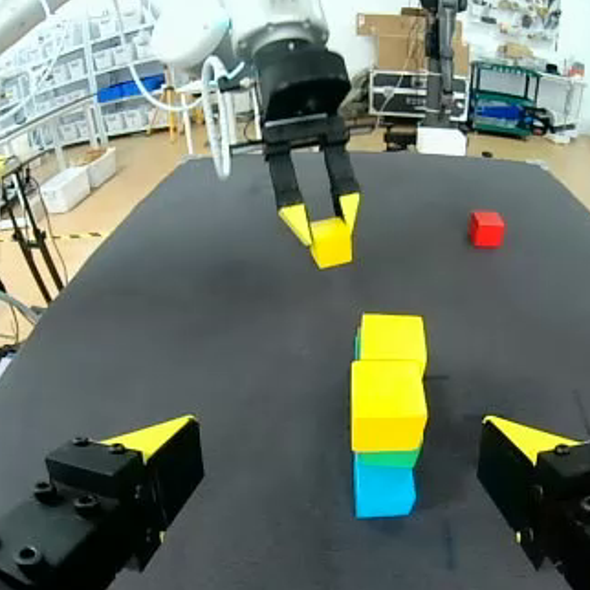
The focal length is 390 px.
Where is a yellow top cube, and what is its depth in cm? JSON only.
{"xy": [389, 338], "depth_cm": 18.1}
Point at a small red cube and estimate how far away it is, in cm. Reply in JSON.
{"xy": [486, 228], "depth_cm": 40.3}
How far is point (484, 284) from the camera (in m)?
0.360
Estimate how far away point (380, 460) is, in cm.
16.9
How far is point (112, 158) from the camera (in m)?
2.786
